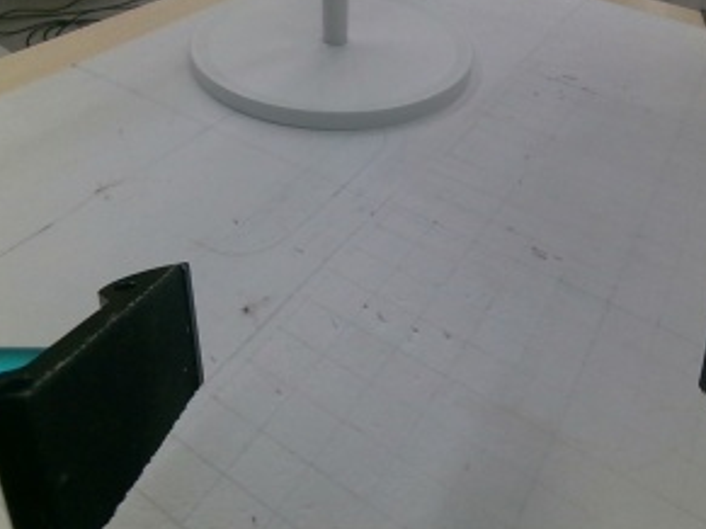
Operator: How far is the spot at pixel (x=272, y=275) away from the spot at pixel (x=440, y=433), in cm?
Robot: 10.7
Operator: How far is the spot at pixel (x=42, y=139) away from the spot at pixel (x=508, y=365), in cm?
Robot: 29.2
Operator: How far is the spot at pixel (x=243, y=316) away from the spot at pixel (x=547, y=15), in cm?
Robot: 42.6
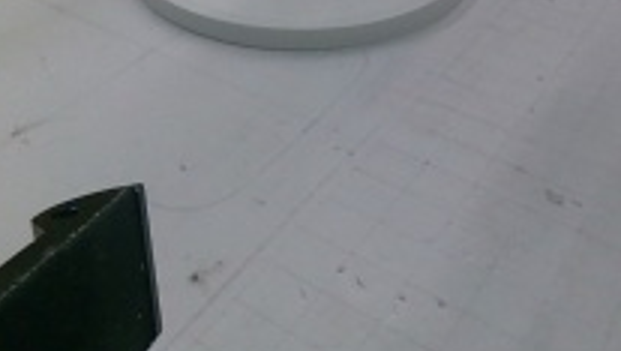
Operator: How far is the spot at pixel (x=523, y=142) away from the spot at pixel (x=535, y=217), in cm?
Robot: 4.6
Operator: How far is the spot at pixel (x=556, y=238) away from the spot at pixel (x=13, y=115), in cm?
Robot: 24.5
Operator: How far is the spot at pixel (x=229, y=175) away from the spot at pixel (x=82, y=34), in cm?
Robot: 13.8
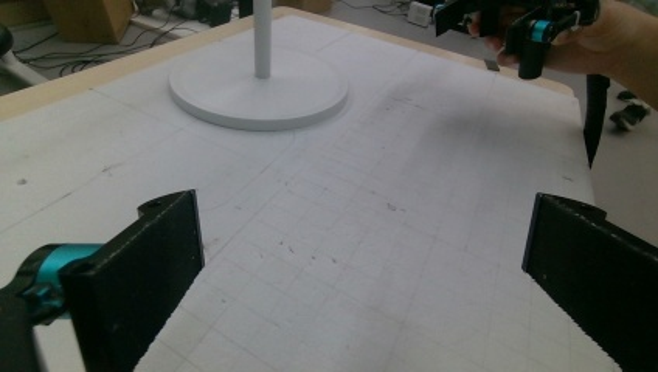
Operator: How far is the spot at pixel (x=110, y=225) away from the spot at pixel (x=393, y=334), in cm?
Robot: 20.2
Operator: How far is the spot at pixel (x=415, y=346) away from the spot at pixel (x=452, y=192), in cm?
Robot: 15.2
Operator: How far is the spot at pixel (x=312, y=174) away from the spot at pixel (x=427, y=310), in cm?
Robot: 14.6
